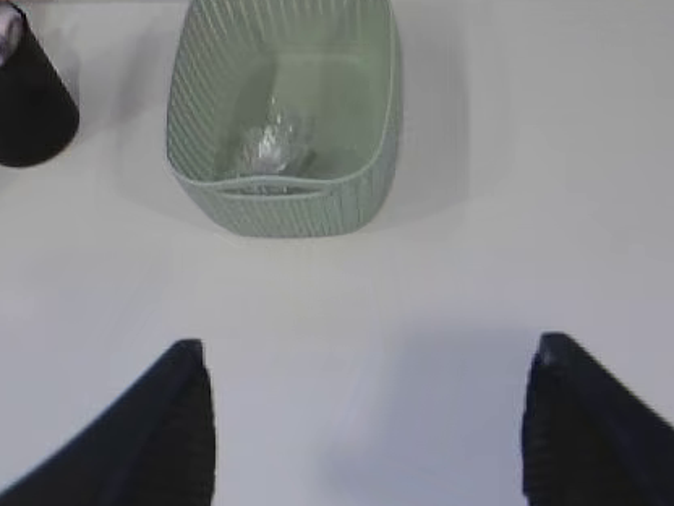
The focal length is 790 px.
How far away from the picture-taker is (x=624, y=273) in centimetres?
55.4

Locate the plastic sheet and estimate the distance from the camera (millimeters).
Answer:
[274, 140], 597 millimeters

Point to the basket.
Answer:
(378,91)

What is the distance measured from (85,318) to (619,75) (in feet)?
1.50

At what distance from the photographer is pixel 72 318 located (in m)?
0.59

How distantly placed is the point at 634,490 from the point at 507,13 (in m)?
0.66

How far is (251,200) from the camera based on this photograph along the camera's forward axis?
20.43 inches

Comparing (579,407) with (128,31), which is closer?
(579,407)

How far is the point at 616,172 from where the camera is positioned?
59.3 centimetres

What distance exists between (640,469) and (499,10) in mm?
658

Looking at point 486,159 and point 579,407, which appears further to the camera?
point 486,159

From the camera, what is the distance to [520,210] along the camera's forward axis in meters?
0.59

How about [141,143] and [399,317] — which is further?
[141,143]

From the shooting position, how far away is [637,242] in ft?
1.85

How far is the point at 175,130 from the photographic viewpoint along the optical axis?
567 mm

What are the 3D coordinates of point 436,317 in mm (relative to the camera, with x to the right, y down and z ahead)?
(69, 44, 555)

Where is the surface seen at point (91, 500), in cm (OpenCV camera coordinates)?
(-2.3, 2.3, 7.9)

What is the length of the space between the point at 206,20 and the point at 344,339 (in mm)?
271

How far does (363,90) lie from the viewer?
654 millimetres
